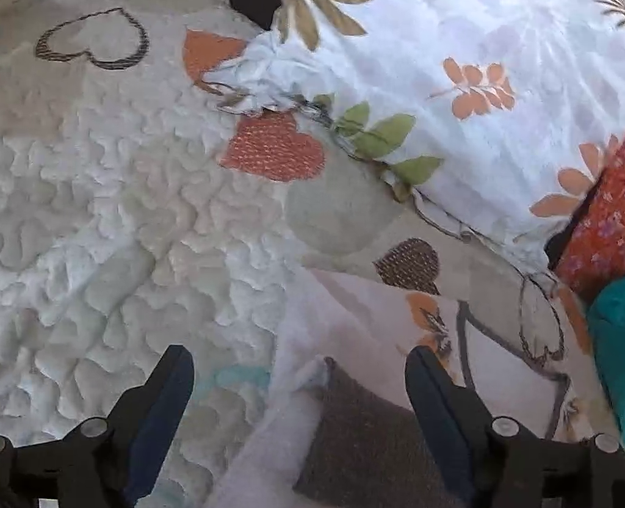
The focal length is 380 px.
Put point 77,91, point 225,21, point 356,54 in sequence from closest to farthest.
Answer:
point 77,91
point 356,54
point 225,21

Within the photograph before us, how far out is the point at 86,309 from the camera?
17.2 centimetres

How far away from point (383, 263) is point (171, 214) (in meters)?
0.167

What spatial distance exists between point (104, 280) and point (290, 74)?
0.772 feet

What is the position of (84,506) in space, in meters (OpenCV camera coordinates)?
(-0.041, 0.046, 0.047)

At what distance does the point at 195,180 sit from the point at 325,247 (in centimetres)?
10.6

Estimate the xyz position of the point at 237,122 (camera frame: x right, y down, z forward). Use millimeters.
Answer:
(-61, -109, 292)

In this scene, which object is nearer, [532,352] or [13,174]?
[13,174]

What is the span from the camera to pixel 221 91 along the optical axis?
29.3 cm

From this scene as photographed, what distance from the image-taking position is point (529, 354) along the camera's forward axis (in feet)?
1.072

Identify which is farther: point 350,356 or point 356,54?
point 356,54

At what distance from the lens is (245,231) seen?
0.826 feet

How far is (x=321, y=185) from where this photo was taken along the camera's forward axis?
30.6 cm

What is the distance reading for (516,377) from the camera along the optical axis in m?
0.301

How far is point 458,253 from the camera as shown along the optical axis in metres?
0.348

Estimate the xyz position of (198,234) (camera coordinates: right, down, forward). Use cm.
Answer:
(-7.3, -1.2, 23.2)

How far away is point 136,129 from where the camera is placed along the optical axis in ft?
0.786

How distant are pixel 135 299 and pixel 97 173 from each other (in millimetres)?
89

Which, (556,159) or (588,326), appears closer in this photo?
(556,159)

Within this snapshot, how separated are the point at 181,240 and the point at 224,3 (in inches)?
14.30

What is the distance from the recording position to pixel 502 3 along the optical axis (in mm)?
259

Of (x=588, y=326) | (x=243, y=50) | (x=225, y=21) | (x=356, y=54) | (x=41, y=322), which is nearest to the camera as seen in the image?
(x=41, y=322)

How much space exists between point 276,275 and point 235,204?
0.058 m
